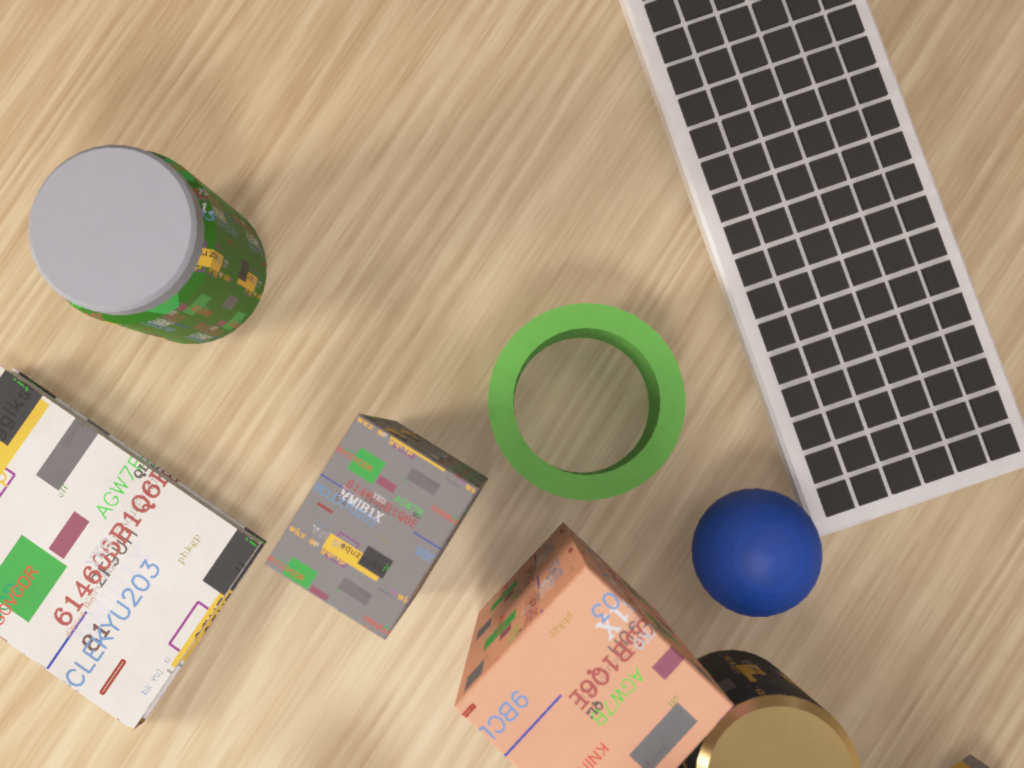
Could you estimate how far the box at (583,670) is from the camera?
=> 360 mm.
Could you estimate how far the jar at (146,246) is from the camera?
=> 457 mm.
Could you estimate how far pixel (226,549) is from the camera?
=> 552 mm.
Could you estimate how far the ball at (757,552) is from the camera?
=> 501 mm.
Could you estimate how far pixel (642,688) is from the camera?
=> 359 mm.
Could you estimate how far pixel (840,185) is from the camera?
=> 564 mm.
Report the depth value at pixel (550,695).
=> 360 mm.
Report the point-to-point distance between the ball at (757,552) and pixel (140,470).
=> 330 mm.
